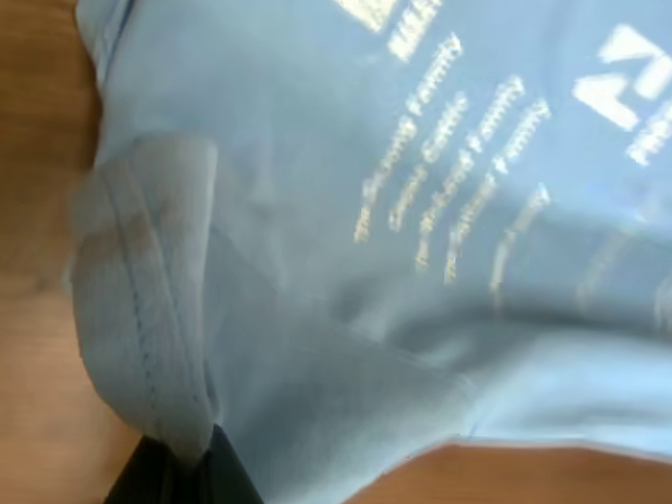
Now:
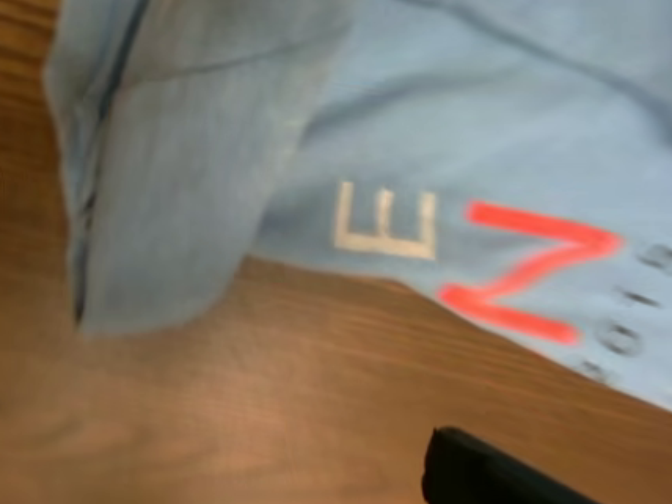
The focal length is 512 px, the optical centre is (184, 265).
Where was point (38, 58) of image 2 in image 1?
[70, 5]
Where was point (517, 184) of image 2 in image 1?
[410, 70]
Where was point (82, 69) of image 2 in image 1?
[102, 11]
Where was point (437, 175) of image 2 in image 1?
[355, 68]
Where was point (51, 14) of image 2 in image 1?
out of view
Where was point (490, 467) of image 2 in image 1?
on the gripper
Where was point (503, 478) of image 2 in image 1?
on the gripper
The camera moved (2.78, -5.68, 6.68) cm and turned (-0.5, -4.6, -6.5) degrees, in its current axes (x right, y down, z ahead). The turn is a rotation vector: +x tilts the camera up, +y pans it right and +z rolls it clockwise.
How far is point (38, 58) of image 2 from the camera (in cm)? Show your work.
In image 1: (70, 5)
Lens distortion: small
Without the rotation = (70, 5) rotated by (0.5, 4.6, 6.5) degrees = (142, -6)
Disparity in x = 142 - 38 = 104 px
Pixels from centre = 142 - 184 = -42 px
Depth = (focal length * move right - pixels from centre * move ahead) / disparity = (512 * 2.78 - (-42) * 6.68) / 104 = (1423.36 - (-280.56)) / 104 = 1703.92 / 104 = 16.4 cm
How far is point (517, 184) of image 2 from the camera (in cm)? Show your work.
In image 1: (410, 70)
Lens distortion: small
Without the rotation = (410, 70) rotated by (0.5, 4.6, 6.5) degrees = (484, 87)
Disparity in y = 87 - 184 = -97 px
Pixels from centre = 87 - 265 = -178 px
Depth = (focal length * move down - pixels from centre * move ahead) / disparity = (512 * (-5.68) - (-178) * 6.68) / (-97) = (-2908.16 - (-1189.04)) / (-97) = -1719.12 / (-97) = 17.7 cm
